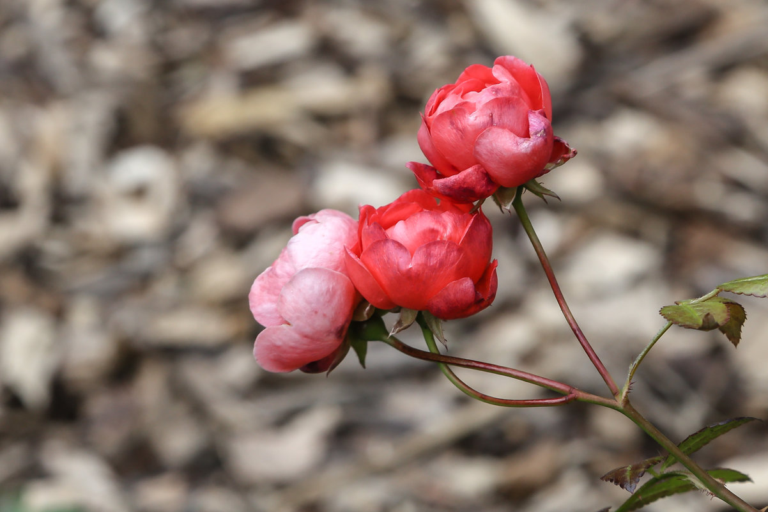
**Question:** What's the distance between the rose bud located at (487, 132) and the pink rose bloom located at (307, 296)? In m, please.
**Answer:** 0.054

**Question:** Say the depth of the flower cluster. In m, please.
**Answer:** 0.252

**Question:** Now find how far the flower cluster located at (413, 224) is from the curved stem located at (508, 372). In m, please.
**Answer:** 0.039

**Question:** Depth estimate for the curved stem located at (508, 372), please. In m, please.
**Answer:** 0.248

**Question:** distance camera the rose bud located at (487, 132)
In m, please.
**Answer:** 0.246

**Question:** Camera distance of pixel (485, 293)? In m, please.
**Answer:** 0.255

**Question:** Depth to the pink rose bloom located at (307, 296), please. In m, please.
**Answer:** 0.249

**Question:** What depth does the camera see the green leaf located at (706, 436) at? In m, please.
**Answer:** 0.256

